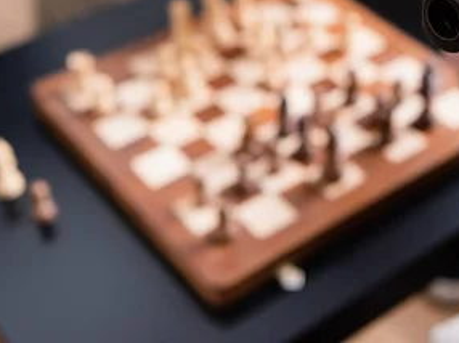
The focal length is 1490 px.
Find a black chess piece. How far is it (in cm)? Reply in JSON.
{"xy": [426, 98], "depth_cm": 124.7}
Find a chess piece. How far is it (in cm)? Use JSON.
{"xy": [217, 15], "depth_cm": 135.9}
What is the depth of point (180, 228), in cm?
114.7
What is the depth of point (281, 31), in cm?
134.2
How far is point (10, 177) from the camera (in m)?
1.203
